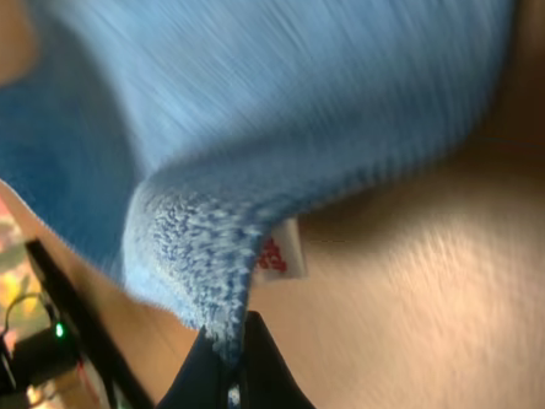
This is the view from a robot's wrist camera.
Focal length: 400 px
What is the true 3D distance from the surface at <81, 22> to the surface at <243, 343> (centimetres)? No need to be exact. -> Approximately 20 centimetres.
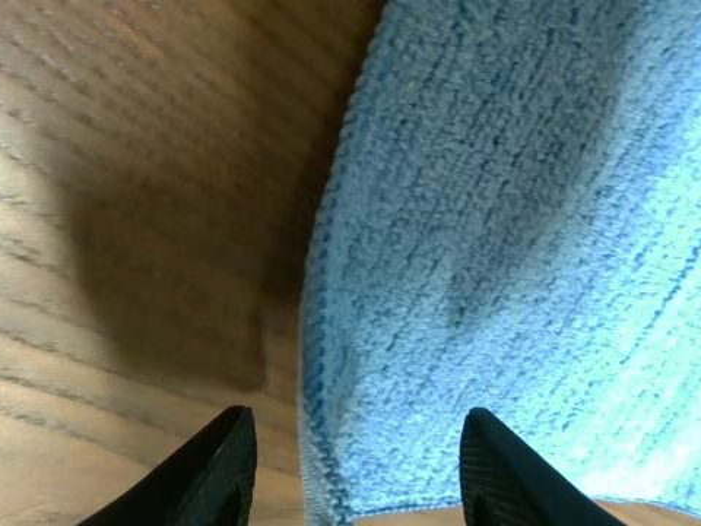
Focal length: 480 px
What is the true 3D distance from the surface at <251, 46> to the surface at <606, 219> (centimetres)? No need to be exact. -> Approximately 10 centimetres.
